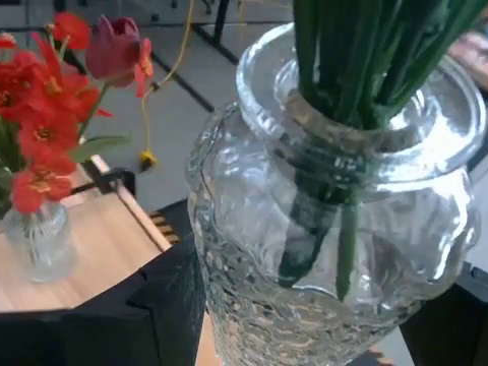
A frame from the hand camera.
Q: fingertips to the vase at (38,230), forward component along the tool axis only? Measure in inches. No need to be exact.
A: 8 in from the fingertips.
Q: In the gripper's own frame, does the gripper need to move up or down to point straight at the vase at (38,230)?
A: It's down in the gripper's frame.
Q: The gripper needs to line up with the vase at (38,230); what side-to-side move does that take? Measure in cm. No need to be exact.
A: For the vase at (38,230): 25 cm left.
